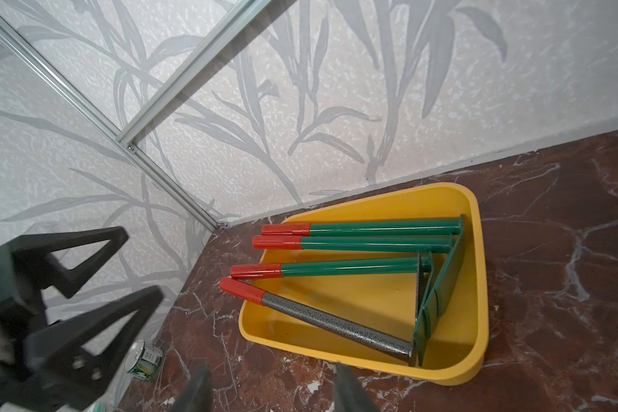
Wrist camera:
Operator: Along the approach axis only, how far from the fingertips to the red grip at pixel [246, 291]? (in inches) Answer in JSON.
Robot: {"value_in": 12.0}
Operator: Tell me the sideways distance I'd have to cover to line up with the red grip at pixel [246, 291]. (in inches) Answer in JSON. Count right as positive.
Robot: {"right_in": -1.8}
